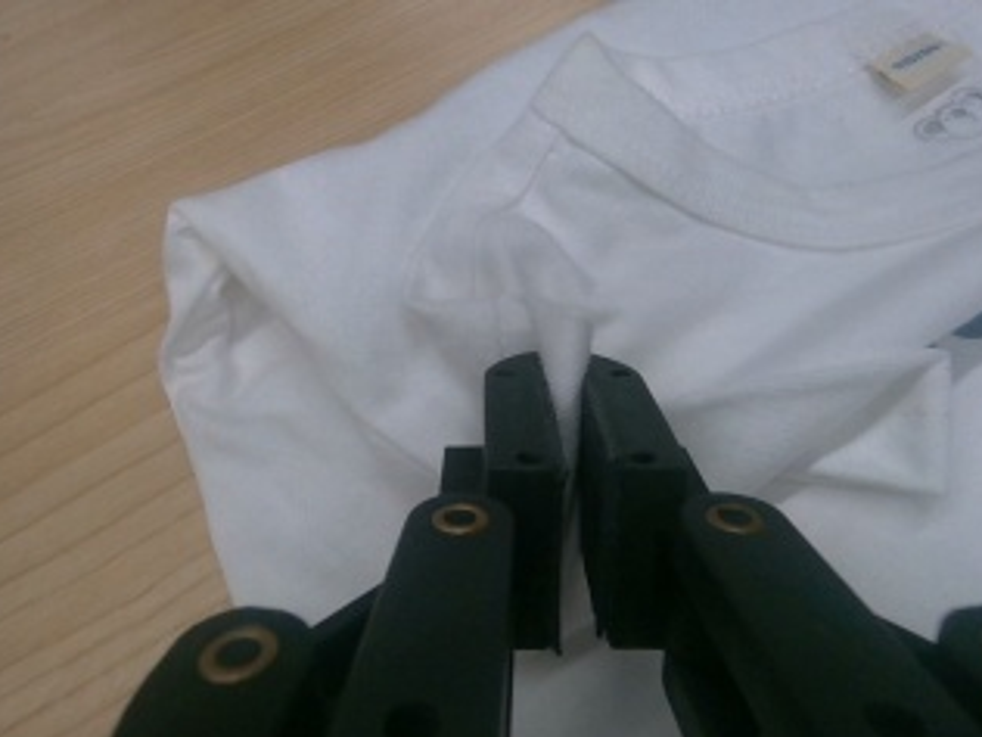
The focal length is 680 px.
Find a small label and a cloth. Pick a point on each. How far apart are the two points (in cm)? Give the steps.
Small label: pixel (924, 57), depth: about 14.0 cm
Cloth: pixel (679, 203), depth: about 13.2 cm
Gap in the image plane: about 6.3 cm
Depth gap = 14.0 - 13.2 = 0.8 cm
Straight-line distance = sqrt(gap in the image plane^2 + depth gap^2) = sqrt(6.3^2 + 0.8^2) = 6.4 cm
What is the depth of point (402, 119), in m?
0.168
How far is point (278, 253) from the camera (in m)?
0.139
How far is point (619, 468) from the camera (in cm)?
7.6
